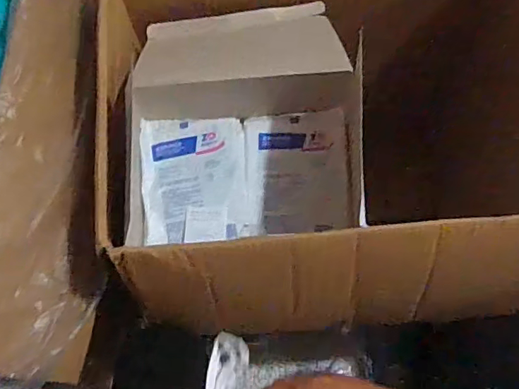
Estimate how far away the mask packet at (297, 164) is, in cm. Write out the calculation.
Edge pixels: (296, 114), (296, 234)
True size ~ 15.4 cm
Apparent size = 234 - 114 = 120 px
Focal length ~ 490 px
Distance from the camera = focal length * true size / apparent size = 490 * 15.4 / 120 = 62.9 cm
